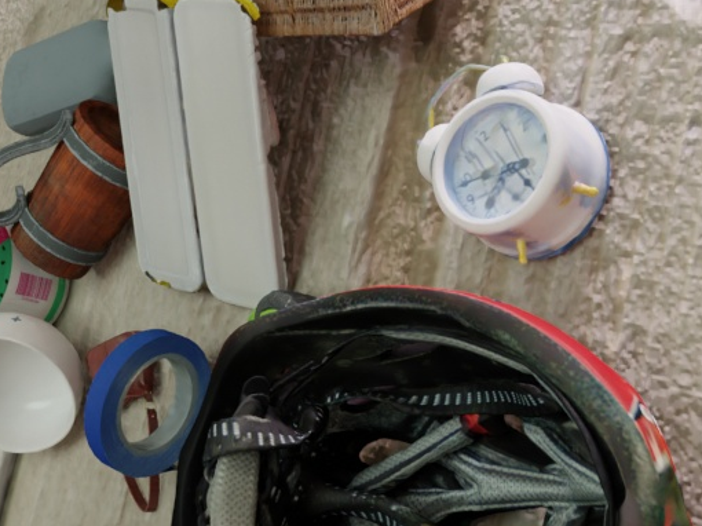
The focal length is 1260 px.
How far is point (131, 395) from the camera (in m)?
0.849
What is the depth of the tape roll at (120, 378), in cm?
80.6
